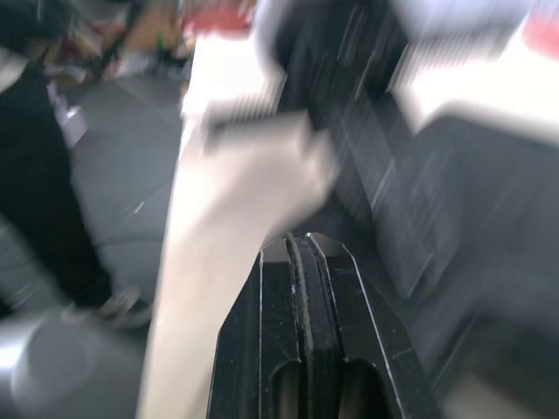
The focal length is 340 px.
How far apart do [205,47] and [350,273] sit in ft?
1.69

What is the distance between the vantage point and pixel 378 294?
67 mm

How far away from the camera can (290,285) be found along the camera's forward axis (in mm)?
68

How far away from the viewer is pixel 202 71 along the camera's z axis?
41.0 centimetres

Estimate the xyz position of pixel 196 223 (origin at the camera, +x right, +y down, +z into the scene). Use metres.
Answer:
(-0.048, 0.008, 0.202)

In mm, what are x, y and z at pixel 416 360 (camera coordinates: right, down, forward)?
(23, 26, 58)

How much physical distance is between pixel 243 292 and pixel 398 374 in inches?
1.24

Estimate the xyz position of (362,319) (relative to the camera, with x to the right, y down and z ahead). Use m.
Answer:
(0.015, 0.020, 0.062)

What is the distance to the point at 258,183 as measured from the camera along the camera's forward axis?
0.684ft

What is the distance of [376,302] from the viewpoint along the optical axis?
0.07 meters

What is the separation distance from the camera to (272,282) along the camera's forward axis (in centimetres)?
6.9

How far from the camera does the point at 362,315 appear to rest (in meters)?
0.06

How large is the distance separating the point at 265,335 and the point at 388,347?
21 millimetres

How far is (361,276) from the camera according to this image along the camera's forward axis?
0.07 metres

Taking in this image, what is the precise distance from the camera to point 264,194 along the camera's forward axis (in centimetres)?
20.4
